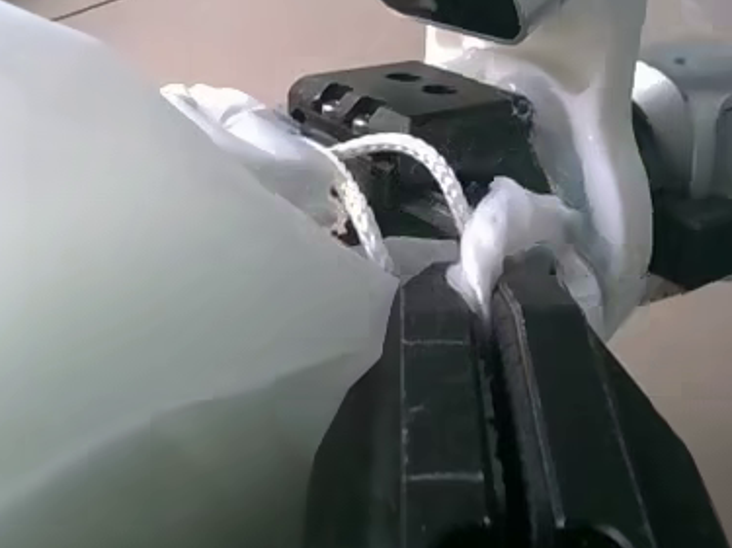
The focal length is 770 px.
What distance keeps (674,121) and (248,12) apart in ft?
0.579

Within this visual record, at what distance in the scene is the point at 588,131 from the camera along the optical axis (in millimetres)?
141

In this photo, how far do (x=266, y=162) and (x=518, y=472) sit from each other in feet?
0.195

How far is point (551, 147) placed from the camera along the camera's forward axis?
144mm

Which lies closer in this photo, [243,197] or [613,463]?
[613,463]

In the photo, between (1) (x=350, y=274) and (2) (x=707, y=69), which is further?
(2) (x=707, y=69)

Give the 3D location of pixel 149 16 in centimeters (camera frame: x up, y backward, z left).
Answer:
(8.9, -26.4, 7.4)

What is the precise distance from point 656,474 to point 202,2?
0.851ft

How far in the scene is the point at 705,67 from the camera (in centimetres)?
17.7

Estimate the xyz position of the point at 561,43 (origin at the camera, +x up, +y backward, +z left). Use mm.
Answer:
(42, -136, -35)

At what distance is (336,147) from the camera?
0.390ft

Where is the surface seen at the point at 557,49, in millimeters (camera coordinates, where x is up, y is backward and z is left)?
(41, -138, -35)

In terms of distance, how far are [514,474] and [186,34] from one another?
9.31 inches

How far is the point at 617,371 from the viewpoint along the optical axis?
71mm

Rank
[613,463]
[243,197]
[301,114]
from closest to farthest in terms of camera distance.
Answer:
[613,463] < [243,197] < [301,114]

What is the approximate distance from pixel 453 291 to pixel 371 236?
23 mm

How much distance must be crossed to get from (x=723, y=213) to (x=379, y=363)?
0.377 ft

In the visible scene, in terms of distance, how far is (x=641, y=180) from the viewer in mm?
145

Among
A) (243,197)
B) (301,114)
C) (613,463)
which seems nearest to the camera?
(613,463)

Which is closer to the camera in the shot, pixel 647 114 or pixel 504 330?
pixel 504 330

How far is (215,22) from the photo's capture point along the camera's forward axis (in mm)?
274

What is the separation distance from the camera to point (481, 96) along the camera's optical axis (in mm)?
132

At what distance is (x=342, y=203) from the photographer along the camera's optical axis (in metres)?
0.110
